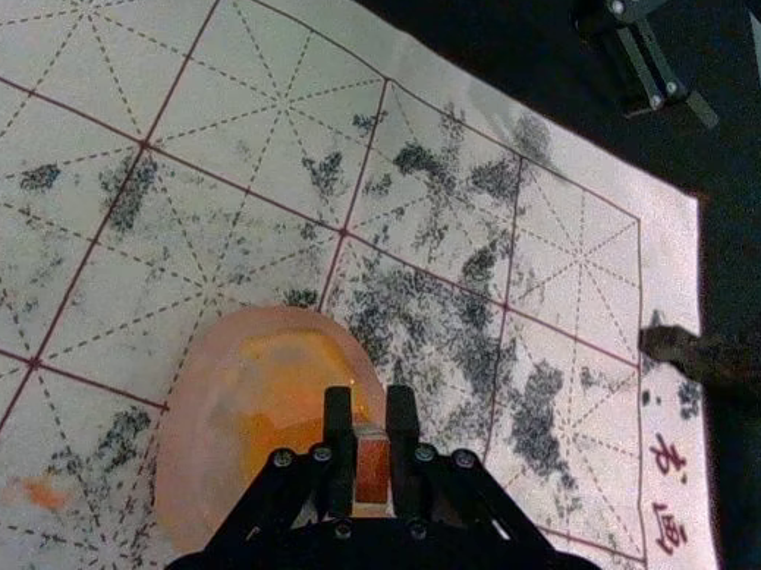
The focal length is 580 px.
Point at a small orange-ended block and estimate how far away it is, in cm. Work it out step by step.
Location: (371, 482)
Edges: (371, 503), (373, 431)
Apparent size = √((373 − 371)² + (503 − 431)²) = 72 px
Actual size ≈ 2.0 cm
Distance = focal length × actual size ÷ apparent size = 580 × 2.0 ÷ 72 = 16.1 cm
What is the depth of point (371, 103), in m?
0.313
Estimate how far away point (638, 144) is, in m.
0.404
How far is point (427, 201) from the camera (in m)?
0.309
